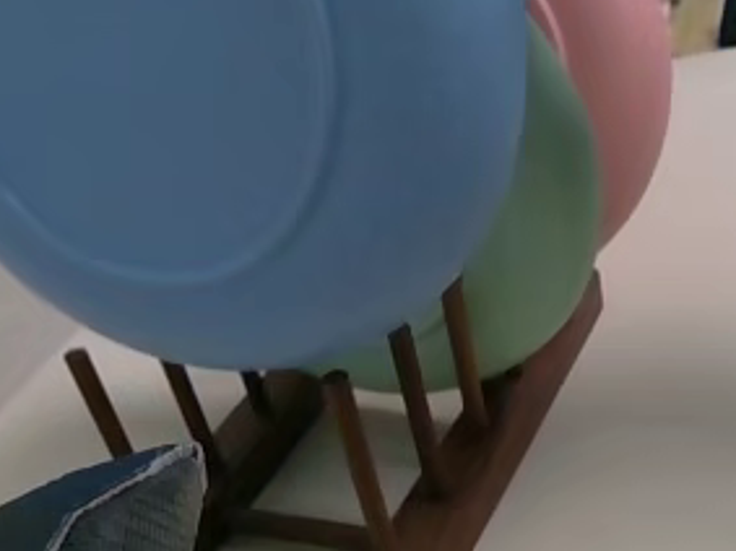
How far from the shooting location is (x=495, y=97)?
0.235 meters

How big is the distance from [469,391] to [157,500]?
277mm

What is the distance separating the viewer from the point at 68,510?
0.078 m

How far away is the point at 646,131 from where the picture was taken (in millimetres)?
413

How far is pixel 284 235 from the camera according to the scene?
242mm

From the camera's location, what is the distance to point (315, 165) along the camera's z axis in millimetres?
231

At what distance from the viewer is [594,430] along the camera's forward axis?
386mm

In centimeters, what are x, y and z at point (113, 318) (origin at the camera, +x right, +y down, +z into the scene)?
(-6.7, 1.2, 28.1)

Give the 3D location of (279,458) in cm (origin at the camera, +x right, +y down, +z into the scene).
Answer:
(-3.4, 7.3, 40.7)

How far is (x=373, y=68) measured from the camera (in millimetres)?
222

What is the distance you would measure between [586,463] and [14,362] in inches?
12.59

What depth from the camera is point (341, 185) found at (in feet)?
0.762

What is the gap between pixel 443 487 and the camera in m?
0.344

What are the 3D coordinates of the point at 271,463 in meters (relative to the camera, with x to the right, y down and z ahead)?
(-0.037, 0.074, 0.402)
